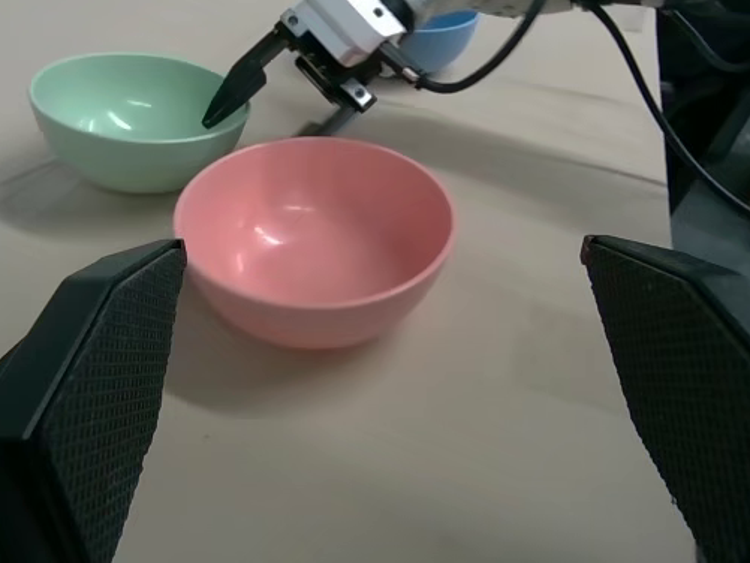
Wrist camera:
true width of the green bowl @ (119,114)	11.3 cm
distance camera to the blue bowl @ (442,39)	47.4 cm
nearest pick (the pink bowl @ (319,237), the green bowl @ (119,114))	the pink bowl
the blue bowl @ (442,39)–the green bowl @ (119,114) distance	25.5 cm
